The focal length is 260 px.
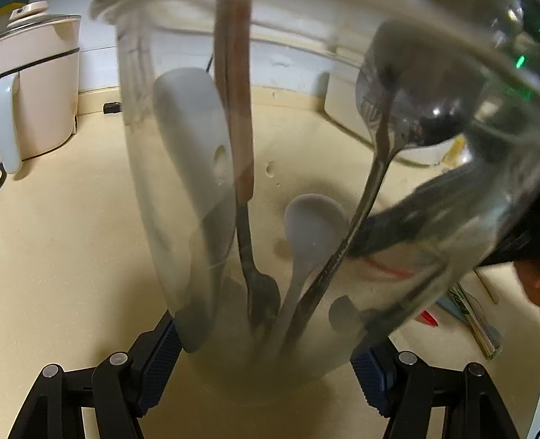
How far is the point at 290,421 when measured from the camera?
0.106m

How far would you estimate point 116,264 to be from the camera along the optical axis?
0.519 ft

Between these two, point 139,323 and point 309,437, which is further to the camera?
point 139,323

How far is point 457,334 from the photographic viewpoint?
171 mm

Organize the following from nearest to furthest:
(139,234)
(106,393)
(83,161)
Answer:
(106,393), (139,234), (83,161)

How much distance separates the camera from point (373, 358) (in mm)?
73

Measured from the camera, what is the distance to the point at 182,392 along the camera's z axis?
10.8cm

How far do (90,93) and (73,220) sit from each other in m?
0.312

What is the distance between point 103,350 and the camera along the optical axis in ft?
0.363

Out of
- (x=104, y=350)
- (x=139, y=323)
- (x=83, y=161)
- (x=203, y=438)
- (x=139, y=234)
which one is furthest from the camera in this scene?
(x=83, y=161)

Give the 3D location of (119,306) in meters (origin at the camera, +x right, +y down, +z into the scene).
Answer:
(-0.095, 0.054, 0.135)

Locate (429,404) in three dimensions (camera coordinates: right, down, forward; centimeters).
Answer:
(4.5, 5.0, 4.7)

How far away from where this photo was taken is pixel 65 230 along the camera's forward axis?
166 millimetres

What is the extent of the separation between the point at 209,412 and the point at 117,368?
69 millimetres

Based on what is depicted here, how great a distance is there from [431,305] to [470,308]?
0.060 meters

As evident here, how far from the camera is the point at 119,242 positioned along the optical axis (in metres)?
0.174

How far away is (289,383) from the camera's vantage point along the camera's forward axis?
0.126m

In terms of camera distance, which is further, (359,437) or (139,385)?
(359,437)

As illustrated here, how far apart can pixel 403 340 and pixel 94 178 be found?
0.324 metres

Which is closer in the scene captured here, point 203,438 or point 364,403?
point 203,438

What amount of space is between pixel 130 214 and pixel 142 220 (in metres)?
0.012

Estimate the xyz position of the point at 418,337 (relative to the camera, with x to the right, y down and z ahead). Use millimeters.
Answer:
(118, 90, 163)

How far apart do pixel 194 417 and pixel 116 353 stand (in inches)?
2.52
